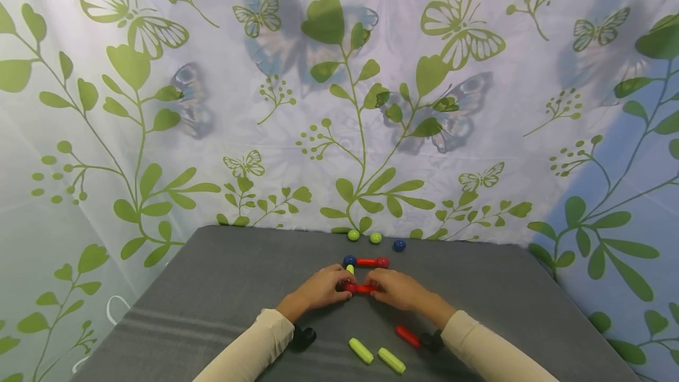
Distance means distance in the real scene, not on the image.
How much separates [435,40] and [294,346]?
27.46 inches

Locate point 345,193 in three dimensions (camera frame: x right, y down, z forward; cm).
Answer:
(2.9, 0.4, 69.2)

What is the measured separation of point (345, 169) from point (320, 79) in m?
0.24

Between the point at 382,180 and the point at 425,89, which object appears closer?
the point at 425,89

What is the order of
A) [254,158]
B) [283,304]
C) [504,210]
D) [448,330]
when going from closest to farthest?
1. [448,330]
2. [283,304]
3. [254,158]
4. [504,210]

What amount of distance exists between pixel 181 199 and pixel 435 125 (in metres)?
0.70

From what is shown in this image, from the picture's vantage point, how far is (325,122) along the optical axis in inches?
22.91

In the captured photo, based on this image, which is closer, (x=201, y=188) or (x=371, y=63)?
(x=371, y=63)

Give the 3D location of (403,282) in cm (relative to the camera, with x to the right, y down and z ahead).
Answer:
(13.6, 19.9, 49.7)

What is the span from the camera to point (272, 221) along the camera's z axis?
0.77 meters

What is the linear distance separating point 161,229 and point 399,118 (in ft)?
2.30

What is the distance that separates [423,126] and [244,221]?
594 millimetres

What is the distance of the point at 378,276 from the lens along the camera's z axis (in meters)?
0.53

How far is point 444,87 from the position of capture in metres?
0.52

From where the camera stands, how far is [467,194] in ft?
2.18

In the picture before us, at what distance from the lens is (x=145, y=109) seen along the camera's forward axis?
53.3cm

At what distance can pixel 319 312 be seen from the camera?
0.55 metres

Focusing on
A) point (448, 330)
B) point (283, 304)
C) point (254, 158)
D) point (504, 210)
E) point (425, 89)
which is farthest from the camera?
point (504, 210)

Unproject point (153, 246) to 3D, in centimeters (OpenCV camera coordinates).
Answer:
(-48.1, 15.9, 65.9)

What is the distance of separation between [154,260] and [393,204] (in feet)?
2.19

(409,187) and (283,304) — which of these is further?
(409,187)

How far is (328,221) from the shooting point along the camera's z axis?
2.507 ft

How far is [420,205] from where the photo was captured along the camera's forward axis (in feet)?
2.26
